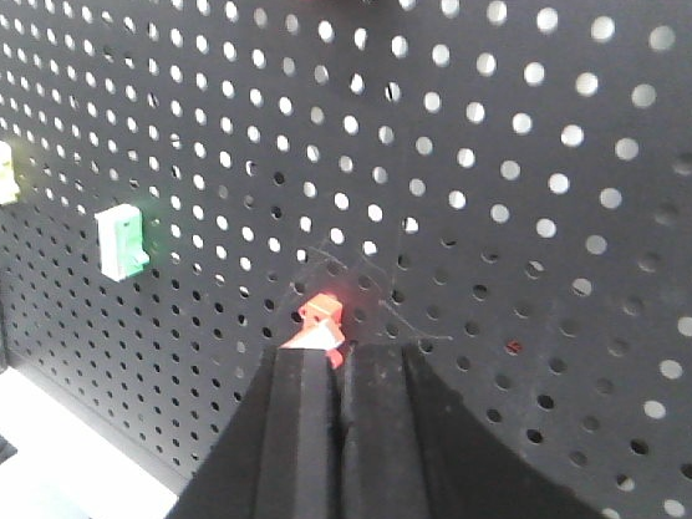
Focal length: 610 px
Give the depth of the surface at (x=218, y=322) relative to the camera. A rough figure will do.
12 in
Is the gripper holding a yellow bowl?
No, there's no yellow bowl in view.
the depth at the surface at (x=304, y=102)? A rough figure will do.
10 in
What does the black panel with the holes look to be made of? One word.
Metal
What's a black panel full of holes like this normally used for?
It's normally used for mounting or hanging things on.
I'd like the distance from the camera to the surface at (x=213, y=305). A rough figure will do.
12 in
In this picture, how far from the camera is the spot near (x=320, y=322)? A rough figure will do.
10 in
